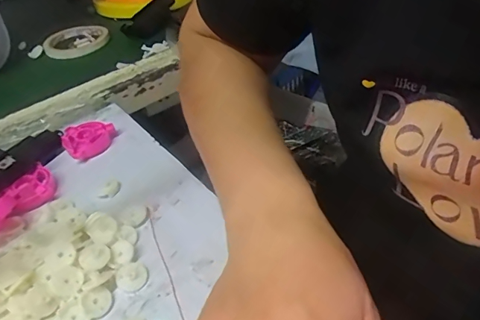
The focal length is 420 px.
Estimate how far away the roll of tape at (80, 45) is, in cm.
69.1
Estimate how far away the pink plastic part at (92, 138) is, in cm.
47.5
